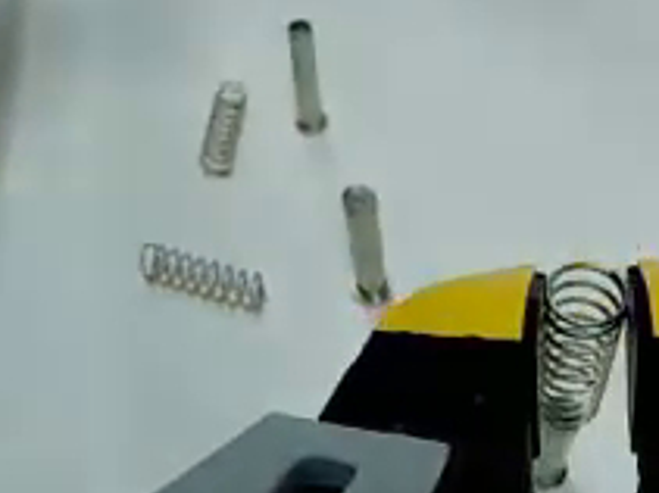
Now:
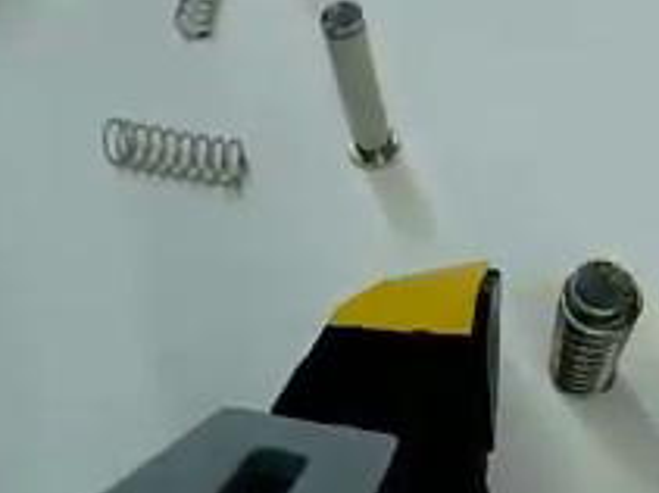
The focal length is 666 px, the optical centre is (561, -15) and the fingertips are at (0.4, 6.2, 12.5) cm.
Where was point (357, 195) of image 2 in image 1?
[357, 325]
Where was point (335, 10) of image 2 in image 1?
[354, 192]
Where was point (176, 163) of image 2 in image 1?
[203, 285]
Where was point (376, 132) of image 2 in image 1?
[374, 276]
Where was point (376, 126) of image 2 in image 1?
[375, 272]
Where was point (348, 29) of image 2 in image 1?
[363, 206]
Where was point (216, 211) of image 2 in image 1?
[236, 329]
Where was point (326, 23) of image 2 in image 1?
[346, 203]
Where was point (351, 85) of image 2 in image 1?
[359, 240]
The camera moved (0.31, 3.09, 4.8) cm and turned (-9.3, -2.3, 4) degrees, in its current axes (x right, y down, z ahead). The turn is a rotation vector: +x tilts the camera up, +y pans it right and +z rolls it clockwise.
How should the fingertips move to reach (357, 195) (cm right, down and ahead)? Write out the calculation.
Same point in image 1: (357, 325)
Lens distortion: too large to triangulate
Depth by eye ~ 18.8 cm
Right of the camera ~ -6.2 cm
Down from the camera ~ 6.4 cm
Offset = (right, down, depth) - fingertips = (-6.2, 6.4, 18.8) - (0.4, 6.2, 12.5) = (-6.6, 0.2, 6.3) cm
Between the fingers? no
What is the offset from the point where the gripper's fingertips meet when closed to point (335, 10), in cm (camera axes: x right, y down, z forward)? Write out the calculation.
Same point in image 1: (354, 192)
Lens distortion: too large to triangulate
Depth by eye ~ 16.7 cm
Right of the camera ~ -5.9 cm
Down from the camera ~ 0.7 cm
Offset = (right, down, depth) - fingertips = (-5.9, 0.7, 16.7) - (0.4, 6.2, 12.5) = (-6.3, -5.5, 4.2) cm
Between the fingers? no
